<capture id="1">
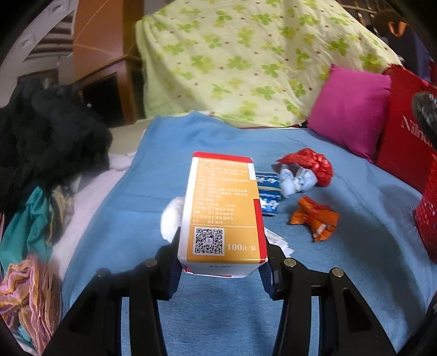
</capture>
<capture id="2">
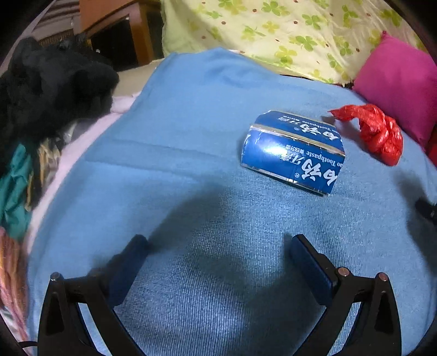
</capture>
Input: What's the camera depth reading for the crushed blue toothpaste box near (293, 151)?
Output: 0.132 m
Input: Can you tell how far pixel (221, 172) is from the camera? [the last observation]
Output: 0.157 m
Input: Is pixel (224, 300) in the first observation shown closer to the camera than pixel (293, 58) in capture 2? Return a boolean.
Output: true
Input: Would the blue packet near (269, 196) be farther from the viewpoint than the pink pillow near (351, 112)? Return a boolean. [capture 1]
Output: false
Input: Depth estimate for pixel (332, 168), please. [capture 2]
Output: 0.119 m
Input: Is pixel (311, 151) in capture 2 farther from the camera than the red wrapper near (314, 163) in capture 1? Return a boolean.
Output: false
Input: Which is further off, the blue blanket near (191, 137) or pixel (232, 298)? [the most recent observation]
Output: the blue blanket near (191, 137)
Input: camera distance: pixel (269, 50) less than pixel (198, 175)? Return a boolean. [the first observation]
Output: false
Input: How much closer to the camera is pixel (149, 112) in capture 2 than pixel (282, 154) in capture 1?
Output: 0.147 m
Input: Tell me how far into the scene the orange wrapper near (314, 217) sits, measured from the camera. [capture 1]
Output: 0.210 m
